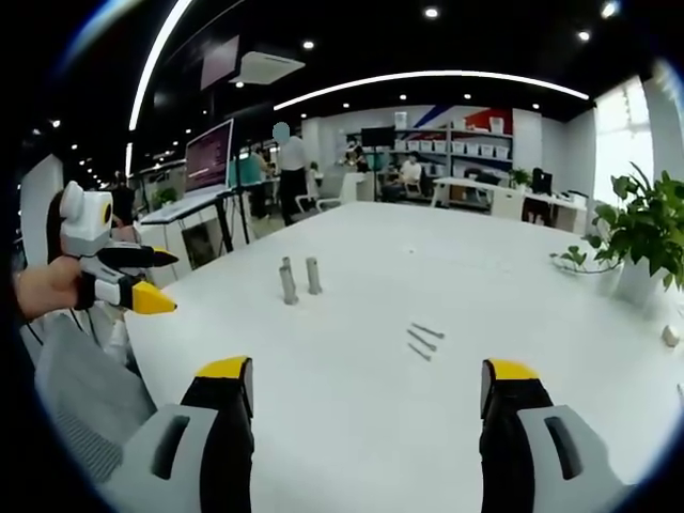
* **closer one (the surface at (367,143), the surface at (525,261)):** the surface at (525,261)
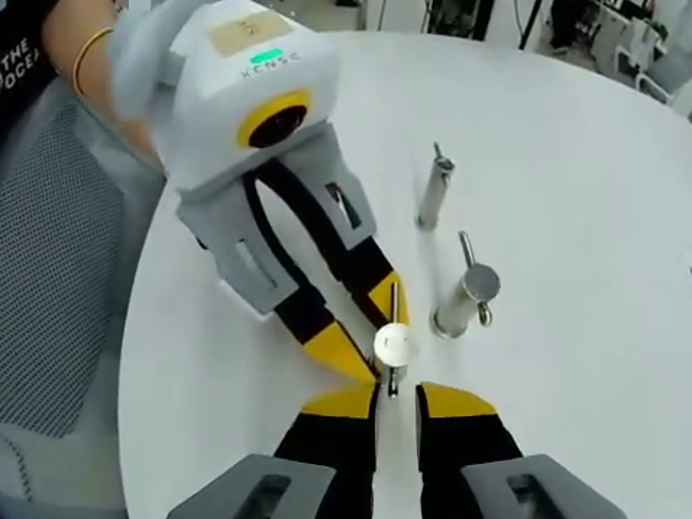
* **closer one (the surface at (181,384), the surface at (193,248)):** the surface at (181,384)
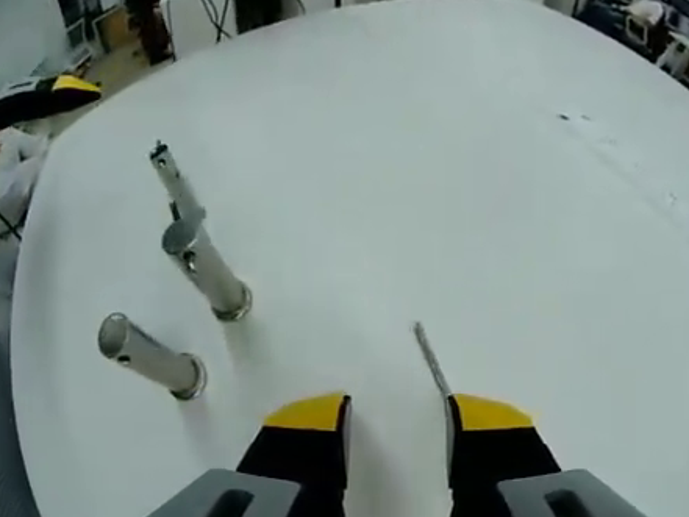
* **closer one (the surface at (146,397), the surface at (439,105)):** the surface at (146,397)
